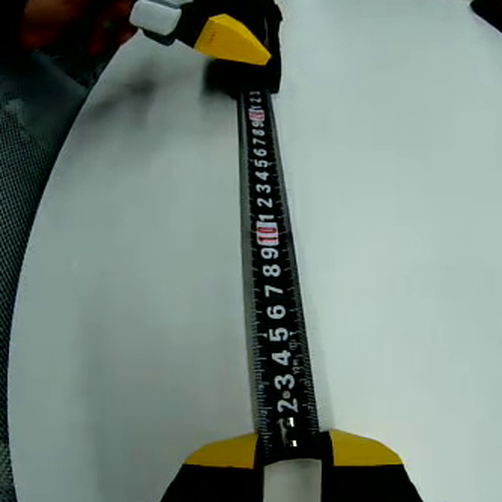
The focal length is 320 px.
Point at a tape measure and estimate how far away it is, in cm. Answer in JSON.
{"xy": [287, 426], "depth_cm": 10.8}
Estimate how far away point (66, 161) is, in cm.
20.8
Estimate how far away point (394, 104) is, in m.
0.208
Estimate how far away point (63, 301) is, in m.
0.156
